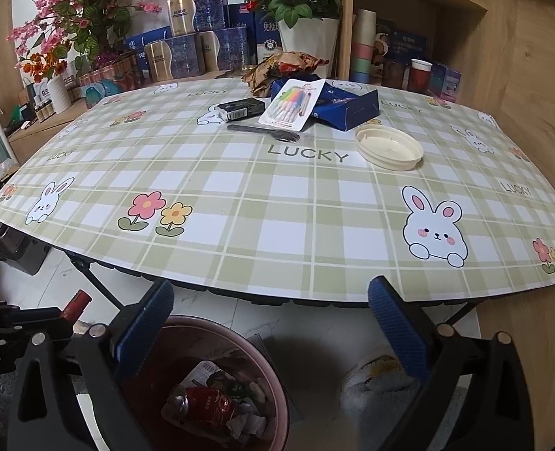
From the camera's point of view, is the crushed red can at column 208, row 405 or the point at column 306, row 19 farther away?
point at column 306, row 19
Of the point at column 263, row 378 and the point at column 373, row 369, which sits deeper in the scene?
point at column 373, row 369
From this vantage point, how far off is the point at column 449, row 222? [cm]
19.7
